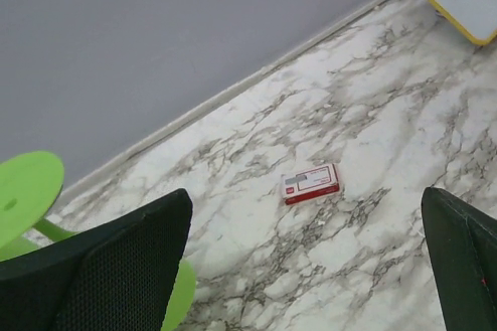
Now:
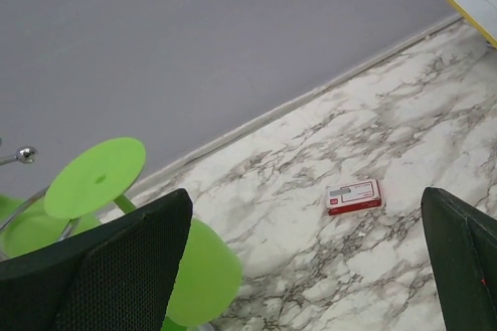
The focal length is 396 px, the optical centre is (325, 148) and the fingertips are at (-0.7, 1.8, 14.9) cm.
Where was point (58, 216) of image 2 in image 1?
out of view
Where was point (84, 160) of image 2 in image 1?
out of view
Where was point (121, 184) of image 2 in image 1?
[38, 208]
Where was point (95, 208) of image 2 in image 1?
[10, 239]
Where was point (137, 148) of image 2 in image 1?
[52, 162]
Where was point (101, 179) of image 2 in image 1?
[11, 204]
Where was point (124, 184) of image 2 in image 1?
[42, 207]
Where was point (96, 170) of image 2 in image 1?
[4, 194]
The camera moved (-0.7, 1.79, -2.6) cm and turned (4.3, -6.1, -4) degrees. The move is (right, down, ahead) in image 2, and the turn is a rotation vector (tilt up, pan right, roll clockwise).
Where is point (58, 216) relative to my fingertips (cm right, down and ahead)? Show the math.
In image 1: out of view, so can't triangulate
Depth by eye ≈ 25.5 cm
Right of the camera ≈ -17.4 cm
Down from the camera ≈ 4.5 cm
Offset = (right, down, depth) - fingertips = (-17.4, 4.5, 25.5) - (-0.7, 1.8, 14.9) = (-16.7, 2.7, 10.6) cm
Would closing now pinch that exact spot? no
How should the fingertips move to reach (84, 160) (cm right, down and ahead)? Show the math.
In image 1: out of view, so can't triangulate
Depth by eye ≈ 29.5 cm
Right of the camera ≈ -18.2 cm
Down from the camera ≈ 0.9 cm
Offset = (right, down, depth) - fingertips = (-18.2, 0.9, 29.5) - (-0.7, 1.8, 14.9) = (-17.5, -0.9, 14.6) cm
Would closing now pinch that exact spot? no
